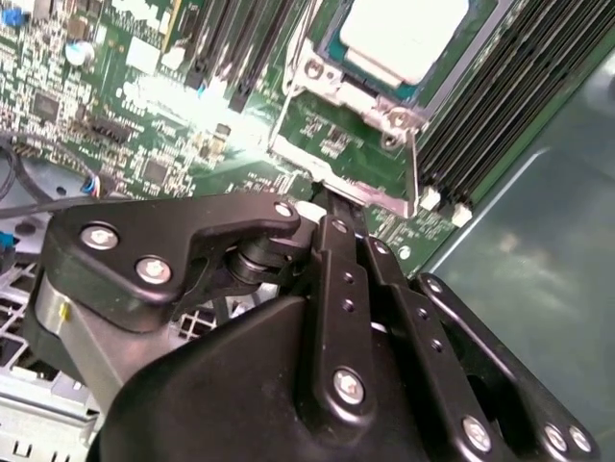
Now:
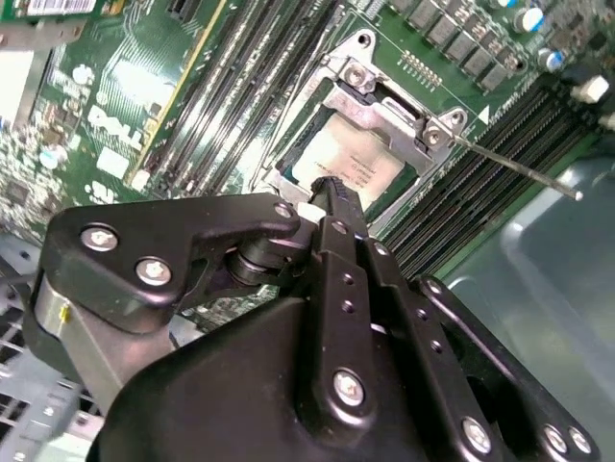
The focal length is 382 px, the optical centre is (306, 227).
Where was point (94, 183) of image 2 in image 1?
[125, 85]
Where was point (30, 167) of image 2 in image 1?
[57, 74]
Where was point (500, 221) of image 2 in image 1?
[583, 74]
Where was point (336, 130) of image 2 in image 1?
out of view
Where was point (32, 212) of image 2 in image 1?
[63, 129]
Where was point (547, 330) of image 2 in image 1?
out of view
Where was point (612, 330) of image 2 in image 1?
out of view
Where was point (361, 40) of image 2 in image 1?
out of view
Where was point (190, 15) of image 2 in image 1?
out of view
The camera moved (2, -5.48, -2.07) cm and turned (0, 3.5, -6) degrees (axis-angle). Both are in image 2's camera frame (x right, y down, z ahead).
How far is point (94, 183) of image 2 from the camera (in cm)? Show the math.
Match in image 1: (125, 85)
Lens distortion: small
Without the rotation = (125, 85) rotated by (0, -3.5, 6) degrees = (112, 61)
Parallax in y = 61 − 183 = -122 px
Pixels from centre = 61 − 227 = -166 px
Depth = (focal length × move down − pixels from centre × move ahead) / parallax = (382 × (-5.48) − (-166) × (-2.07)) / (-122) = (-2093.36 − 343.62) / (-122) = -2436.98 / (-122) = 20.0 cm
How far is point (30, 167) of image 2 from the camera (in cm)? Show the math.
Match in image 1: (57, 74)
Lens distortion: small
Without the rotation = (57, 74) rotated by (0, -3.5, 6) degrees = (41, 40)
Parallax in y = 40 − 167 = -127 px
Pixels from centre = 40 − 227 = -187 px
Depth = (focal length × move down − pixels from centre × move ahead) / parallax = (382 × (-5.48) − (-187) × (-2.07)) / (-127) = (-2093.36 − 387.09) / (-127) = -2480.45 / (-127) = 19.5 cm
